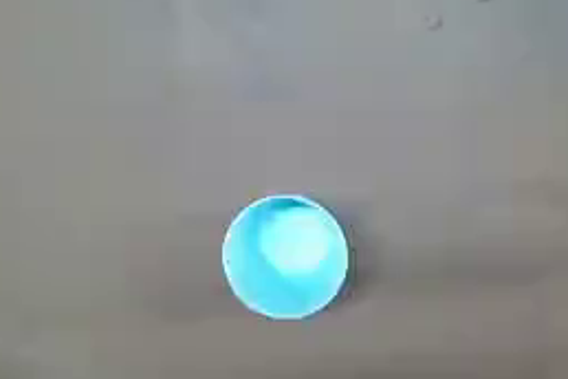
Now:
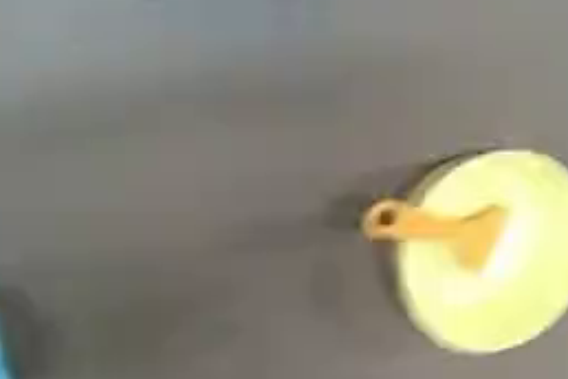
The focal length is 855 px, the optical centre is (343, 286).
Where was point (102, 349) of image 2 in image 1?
[413, 268]
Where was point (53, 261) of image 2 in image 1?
[387, 191]
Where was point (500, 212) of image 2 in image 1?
out of view
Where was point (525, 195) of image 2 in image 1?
out of view
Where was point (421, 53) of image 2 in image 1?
out of view
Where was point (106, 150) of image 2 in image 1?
[438, 109]
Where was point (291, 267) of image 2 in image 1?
out of view
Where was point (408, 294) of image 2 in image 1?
out of view
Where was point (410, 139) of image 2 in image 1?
out of view
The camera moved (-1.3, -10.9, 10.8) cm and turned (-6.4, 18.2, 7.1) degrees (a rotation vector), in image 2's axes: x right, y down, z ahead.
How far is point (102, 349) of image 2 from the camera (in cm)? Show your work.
Same point in image 1: (413, 268)
Lens distortion: small
Without the rotation = (413, 268) rotated by (6.4, -18.2, -7.1) degrees = (128, 178)
Disparity in y = 178 - 349 = -171 px
Pixels from centre = 178 - 286 = -108 px
Depth = (focal length * move down - pixels from centre * move ahead) / disparity = (855 * (-10.9) - (-108) * 10.8) / (-171) = (-9319.5 - (-1166.4)) / (-171) = -8153.1 / (-171) = 47.7 cm
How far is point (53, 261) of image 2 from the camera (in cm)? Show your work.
Same point in image 1: (387, 191)
Lens distortion: small
Without the rotation = (387, 191) rotated by (6.4, -18.2, -7.1) degrees = (89, 99)
Disparity in y = 99 - 261 = -162 px
Pixels from centre = 99 - 286 = -187 px
Depth = (focal length * move down - pixels from centre * move ahead) / disparity = (855 * (-10.9) - (-187) * 10.8) / (-162) = (-9319.5 - (-2019.6)) / (-162) = -7299.9 / (-162) = 45.1 cm
